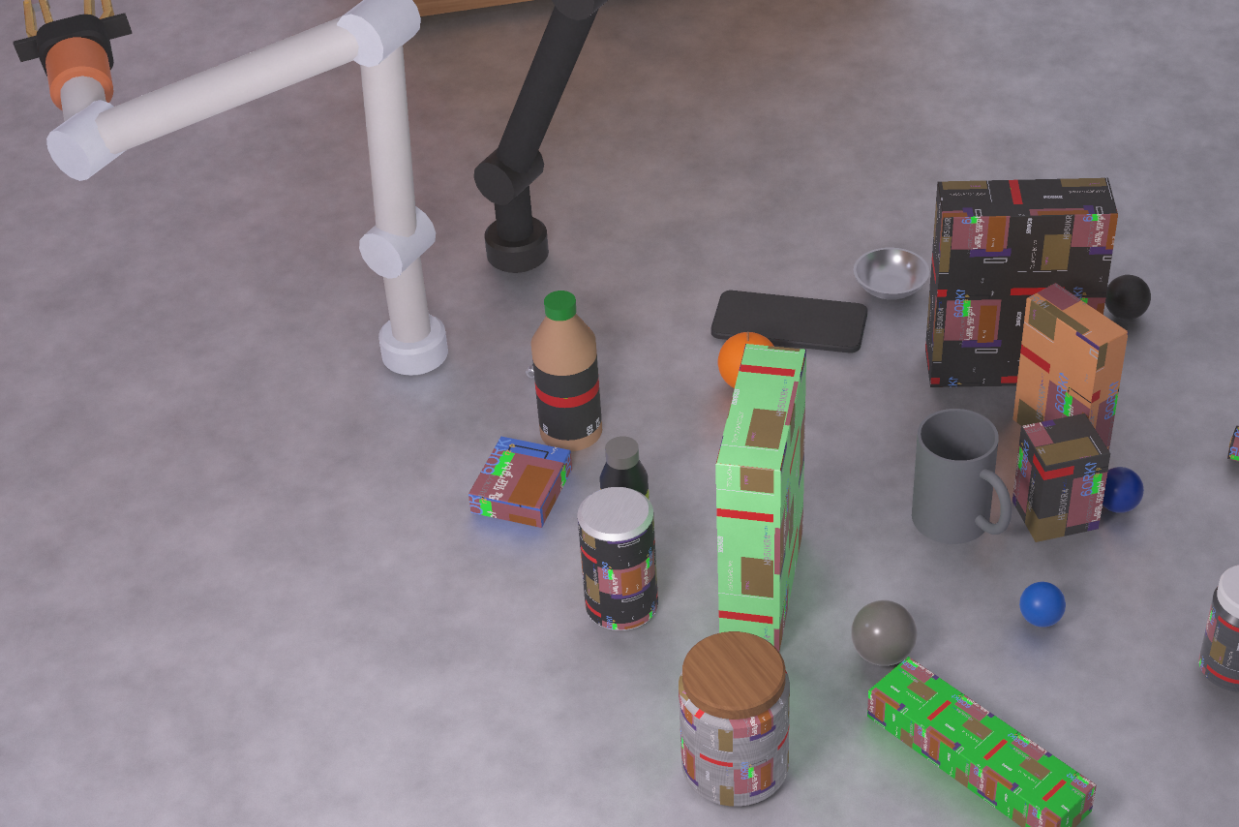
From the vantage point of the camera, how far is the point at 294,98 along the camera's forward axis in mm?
2433

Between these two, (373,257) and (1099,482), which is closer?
(1099,482)

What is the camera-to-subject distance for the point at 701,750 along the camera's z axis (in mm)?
1561

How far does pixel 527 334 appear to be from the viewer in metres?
2.067

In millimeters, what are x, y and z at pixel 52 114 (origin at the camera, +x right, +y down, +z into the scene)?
(-704, -371, 2432)

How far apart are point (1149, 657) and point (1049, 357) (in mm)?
304

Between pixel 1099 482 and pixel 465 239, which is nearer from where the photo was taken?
pixel 1099 482

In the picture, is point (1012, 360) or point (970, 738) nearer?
point (970, 738)

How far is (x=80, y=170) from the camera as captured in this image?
1793 millimetres

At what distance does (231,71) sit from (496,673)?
1.944 feet

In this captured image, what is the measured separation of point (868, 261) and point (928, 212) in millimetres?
133

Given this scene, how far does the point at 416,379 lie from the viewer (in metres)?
2.021

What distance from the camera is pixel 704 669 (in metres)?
1.547

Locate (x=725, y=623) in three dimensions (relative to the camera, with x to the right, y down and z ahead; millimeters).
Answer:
(92, 183, 1706)

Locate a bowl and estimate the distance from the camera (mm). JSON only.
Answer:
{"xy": [891, 272], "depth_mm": 2108}

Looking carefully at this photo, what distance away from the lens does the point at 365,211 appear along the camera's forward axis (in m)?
2.246

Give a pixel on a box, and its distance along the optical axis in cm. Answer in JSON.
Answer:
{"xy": [761, 491], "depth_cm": 159.1}

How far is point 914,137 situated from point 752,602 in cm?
82.3

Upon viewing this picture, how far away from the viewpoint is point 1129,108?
2327 mm
